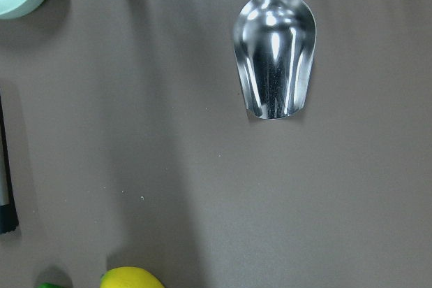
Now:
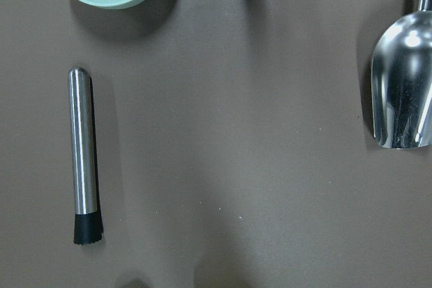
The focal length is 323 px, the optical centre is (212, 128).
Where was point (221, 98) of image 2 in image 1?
[115, 90]
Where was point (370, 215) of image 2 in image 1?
[259, 182]
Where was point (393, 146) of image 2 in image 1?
[269, 117]
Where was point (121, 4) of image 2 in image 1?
[9, 12]
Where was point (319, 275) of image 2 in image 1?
[219, 244]
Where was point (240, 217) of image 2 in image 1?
[142, 197]
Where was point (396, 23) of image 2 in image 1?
[247, 5]
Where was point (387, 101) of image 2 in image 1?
[254, 77]
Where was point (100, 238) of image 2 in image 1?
[14, 229]
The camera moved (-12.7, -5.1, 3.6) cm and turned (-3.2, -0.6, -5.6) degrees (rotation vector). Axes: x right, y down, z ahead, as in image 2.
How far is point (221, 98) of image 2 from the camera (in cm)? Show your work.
In image 1: (115, 90)
Lens distortion: small
Corrected for the turn = (115, 90) rotated by (3.2, 0.6, 5.6) degrees = (123, 63)
Parallax in x = 123 − 221 = -98 px
Pixels from centre = 123 − 212 = -89 px
Depth = (focal length × move right − pixels from centre × move ahead) / parallax = (323 × (-12.7) − (-89) × 3.6) / (-98) = (-4102.1 − (-320.4)) / (-98) = -3781.7 / (-98) = 38.6 cm
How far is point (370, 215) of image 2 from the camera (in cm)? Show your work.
In image 1: (259, 182)
Lens distortion: small
Corrected for the turn = (259, 182) rotated by (3.2, 0.6, 5.6) degrees = (257, 168)
Parallax in x = 257 − 370 = -113 px
Pixels from centre = 257 − 212 = 45 px
Depth = (focal length × move right − pixels from centre × move ahead) / parallax = (323 × (-12.7) − 45 × 3.6) / (-113) = (-4102.1 − 162) / (-113) = -4264.1 / (-113) = 37.7 cm
